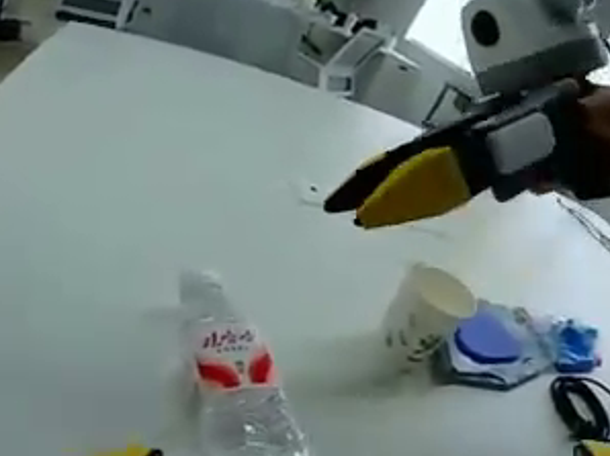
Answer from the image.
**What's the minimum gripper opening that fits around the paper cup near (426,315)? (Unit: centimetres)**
5.8 centimetres

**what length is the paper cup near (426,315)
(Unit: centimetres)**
9.0 centimetres

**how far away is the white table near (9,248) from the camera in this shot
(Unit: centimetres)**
25.4 centimetres

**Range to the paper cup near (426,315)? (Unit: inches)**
13.8 inches

